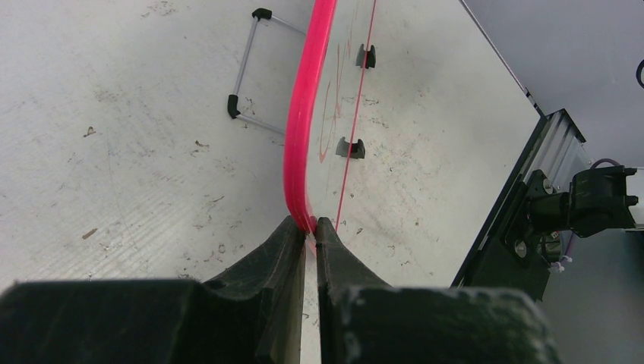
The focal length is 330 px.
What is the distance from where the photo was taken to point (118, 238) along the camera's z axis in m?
0.287

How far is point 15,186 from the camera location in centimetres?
26.1

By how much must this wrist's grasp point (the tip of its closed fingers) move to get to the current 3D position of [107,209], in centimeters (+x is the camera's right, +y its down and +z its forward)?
(-18.3, 0.4, 13.8)

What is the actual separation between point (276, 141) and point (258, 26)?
0.149 metres

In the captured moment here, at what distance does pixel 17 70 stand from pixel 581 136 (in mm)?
950

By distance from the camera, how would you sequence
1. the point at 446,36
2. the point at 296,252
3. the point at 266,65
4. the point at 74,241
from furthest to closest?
1. the point at 446,36
2. the point at 266,65
3. the point at 74,241
4. the point at 296,252

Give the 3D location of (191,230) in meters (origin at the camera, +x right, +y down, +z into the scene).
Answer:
(-0.124, 0.043, 0.316)

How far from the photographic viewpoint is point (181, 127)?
33.2 cm

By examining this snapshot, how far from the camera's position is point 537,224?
543mm

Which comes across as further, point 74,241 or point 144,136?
point 144,136

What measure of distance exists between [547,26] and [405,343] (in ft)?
2.677

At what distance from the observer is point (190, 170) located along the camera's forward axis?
32.8cm

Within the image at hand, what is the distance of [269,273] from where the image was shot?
8.3cm

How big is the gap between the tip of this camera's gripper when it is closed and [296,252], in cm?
4.2

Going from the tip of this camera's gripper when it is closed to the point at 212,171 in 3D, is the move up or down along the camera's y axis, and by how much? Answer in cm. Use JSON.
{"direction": "up", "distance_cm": 3.2}

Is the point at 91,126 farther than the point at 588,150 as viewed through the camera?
No

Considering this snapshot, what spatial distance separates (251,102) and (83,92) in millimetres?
159

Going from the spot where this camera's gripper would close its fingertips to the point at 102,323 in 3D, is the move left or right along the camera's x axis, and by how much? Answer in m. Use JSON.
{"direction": "left", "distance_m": 0.016}

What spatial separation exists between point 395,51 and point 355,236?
0.990 feet

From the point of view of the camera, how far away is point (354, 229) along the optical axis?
0.404 meters

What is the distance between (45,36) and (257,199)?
9.52 inches

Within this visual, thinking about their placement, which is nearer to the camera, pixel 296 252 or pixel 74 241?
pixel 296 252

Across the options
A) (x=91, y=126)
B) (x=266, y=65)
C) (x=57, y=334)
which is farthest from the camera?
(x=266, y=65)

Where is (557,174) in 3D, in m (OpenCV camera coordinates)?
(0.474, -0.024, 0.650)

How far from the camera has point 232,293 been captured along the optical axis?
6.7 cm

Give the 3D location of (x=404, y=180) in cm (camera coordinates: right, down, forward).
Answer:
(11.8, -0.7, 46.0)

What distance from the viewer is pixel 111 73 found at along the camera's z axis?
31.2 cm
